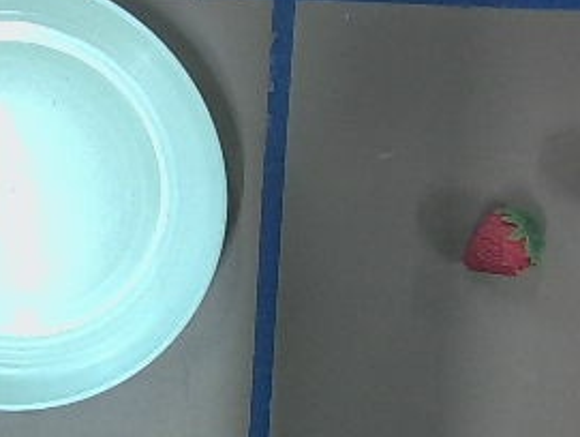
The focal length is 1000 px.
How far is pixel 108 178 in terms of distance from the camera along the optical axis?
1.474 feet

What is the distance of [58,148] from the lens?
0.445 meters

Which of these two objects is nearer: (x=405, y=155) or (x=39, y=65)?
(x=39, y=65)

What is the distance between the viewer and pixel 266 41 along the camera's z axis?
0.448m

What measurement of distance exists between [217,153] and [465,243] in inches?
5.00

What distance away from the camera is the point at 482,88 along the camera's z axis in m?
0.460

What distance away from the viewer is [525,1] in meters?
0.452

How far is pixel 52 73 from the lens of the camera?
43.7 cm

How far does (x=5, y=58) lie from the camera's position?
0.434 m

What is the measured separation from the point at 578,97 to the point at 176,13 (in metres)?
0.186

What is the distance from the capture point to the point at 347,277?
0.476m

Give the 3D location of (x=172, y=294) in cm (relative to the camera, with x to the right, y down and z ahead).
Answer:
(-5.3, 3.4, 45.2)

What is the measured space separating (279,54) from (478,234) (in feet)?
0.397

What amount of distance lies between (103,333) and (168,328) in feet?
0.107

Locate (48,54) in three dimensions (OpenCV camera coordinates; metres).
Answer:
(-0.105, -0.071, 0.434)

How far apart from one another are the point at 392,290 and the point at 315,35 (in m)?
0.125

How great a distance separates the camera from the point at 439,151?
0.465 meters

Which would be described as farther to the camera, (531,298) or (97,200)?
(531,298)

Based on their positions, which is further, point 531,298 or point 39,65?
point 531,298

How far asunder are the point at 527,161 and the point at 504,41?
5.6cm

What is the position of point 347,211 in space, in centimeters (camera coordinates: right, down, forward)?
(2.7, -0.3, 46.8)
